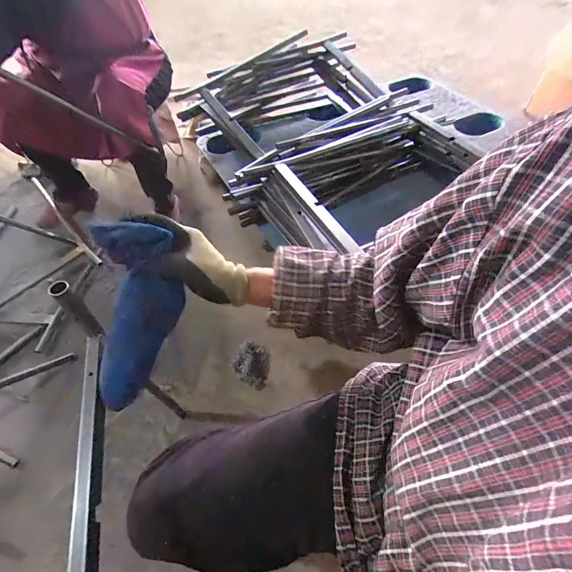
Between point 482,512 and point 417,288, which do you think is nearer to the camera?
point 482,512

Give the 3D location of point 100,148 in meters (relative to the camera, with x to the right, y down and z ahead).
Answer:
(-0.691, -0.515, 1.218)

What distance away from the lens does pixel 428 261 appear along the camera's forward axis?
10.75 inches

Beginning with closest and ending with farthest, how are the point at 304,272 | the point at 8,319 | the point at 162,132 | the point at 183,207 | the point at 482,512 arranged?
1. the point at 482,512
2. the point at 304,272
3. the point at 8,319
4. the point at 183,207
5. the point at 162,132

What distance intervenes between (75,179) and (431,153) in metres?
1.34

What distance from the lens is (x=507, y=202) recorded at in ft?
0.68

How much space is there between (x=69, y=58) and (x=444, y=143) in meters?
1.32

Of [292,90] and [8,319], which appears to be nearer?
[8,319]

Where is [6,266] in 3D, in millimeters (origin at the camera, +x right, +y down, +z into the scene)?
(-966, -69, 1128)

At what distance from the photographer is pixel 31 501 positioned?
0.72m

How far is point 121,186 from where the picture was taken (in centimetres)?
160.9

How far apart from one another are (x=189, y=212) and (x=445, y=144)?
100.5 centimetres

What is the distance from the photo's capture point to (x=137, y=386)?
1.265 ft

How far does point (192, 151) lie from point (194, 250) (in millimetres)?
1472

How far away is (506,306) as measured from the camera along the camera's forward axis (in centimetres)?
20.6

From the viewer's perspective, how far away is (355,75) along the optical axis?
128.8 cm

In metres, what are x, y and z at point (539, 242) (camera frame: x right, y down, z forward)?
(0.144, -0.025, 0.185)

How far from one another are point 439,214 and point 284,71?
1.31 m

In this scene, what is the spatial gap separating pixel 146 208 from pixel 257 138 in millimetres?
691

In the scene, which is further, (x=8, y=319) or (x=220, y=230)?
(x=220, y=230)

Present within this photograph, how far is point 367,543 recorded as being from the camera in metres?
0.34

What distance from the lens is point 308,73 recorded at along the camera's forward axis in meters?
1.35

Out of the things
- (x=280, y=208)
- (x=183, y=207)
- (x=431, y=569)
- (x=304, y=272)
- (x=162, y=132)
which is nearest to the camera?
(x=431, y=569)
